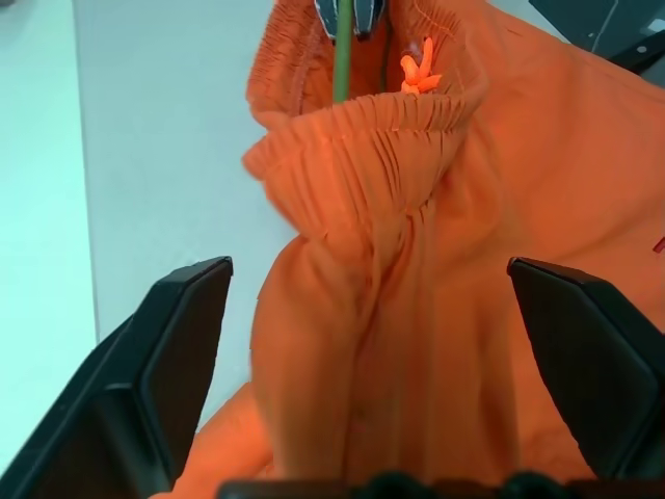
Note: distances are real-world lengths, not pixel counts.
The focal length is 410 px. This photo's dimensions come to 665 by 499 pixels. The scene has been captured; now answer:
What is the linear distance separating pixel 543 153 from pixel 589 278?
170 mm

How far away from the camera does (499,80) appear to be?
0.248m

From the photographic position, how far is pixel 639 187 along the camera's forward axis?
206mm

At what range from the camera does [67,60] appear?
1.568 feet

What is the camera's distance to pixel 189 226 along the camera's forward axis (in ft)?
1.053

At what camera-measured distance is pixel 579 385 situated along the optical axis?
0.078 m

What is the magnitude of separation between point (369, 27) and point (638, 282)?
174 mm

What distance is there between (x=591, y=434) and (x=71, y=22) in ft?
2.156

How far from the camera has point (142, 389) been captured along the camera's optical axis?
62 millimetres

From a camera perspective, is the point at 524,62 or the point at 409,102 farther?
the point at 524,62

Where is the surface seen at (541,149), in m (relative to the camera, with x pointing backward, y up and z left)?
(-0.229, 0.058, -0.119)

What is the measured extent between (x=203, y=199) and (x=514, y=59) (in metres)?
0.242

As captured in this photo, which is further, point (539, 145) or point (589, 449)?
point (539, 145)

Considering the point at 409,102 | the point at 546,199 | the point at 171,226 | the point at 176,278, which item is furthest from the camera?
the point at 171,226

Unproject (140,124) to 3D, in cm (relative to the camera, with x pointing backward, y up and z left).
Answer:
(-39.0, 12.2, 18.2)

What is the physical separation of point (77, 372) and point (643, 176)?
25.3 cm

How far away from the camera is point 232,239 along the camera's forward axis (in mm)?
299

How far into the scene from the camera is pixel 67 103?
0.446m

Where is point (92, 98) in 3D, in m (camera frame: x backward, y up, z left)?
(-0.433, 0.164, 0.255)

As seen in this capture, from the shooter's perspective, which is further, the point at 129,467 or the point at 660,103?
the point at 660,103

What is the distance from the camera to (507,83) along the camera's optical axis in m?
0.247

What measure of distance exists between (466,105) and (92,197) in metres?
0.363

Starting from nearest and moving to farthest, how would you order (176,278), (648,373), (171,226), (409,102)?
(648,373), (176,278), (409,102), (171,226)
